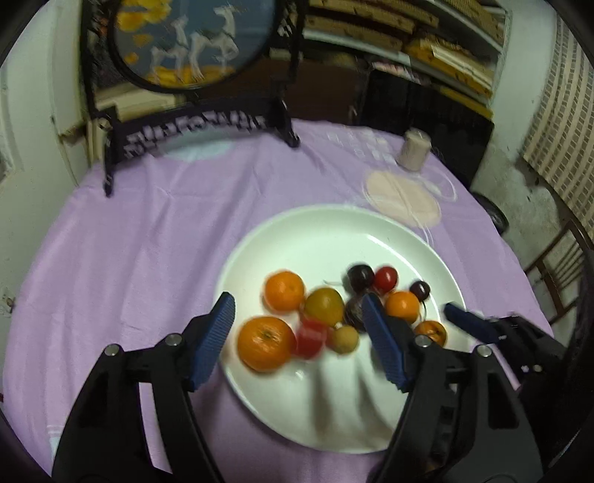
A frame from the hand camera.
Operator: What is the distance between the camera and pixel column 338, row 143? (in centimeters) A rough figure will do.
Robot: 49
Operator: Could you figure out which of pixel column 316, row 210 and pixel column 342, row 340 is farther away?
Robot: pixel column 316, row 210
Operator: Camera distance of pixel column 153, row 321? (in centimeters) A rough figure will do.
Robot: 17
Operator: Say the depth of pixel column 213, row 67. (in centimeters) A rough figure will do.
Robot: 30
